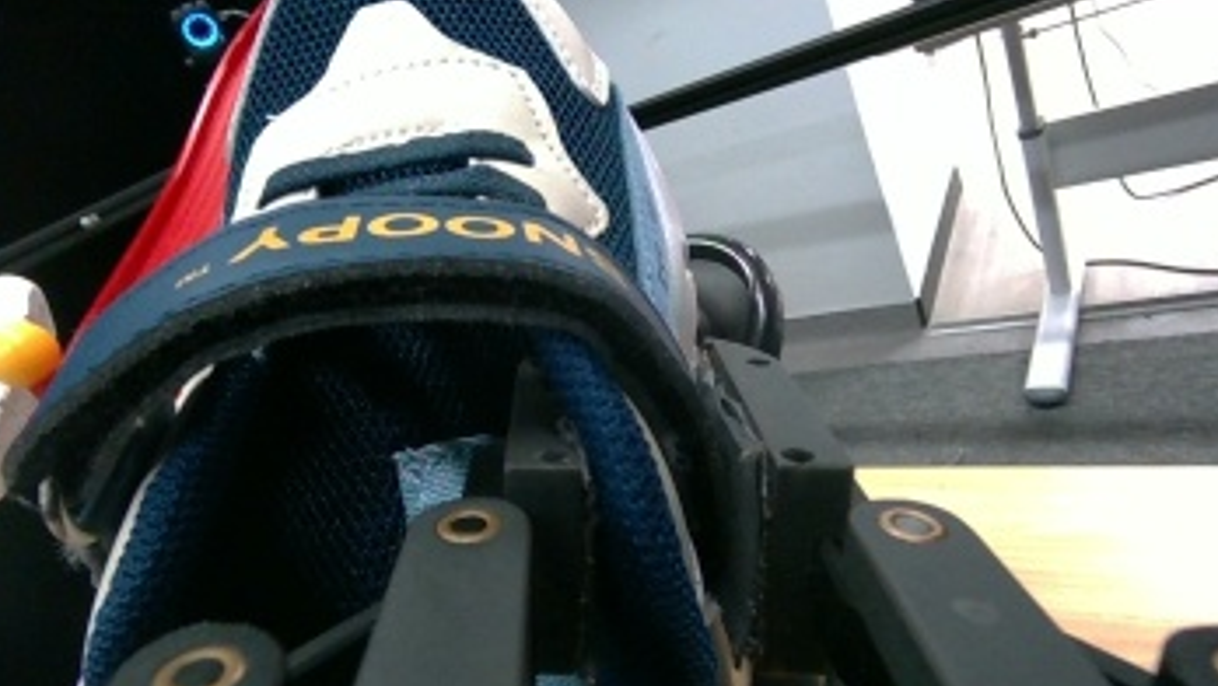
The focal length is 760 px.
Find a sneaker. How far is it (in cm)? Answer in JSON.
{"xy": [435, 106], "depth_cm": 10.1}
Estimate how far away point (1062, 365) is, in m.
1.426
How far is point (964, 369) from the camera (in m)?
1.587
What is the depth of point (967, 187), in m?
2.105
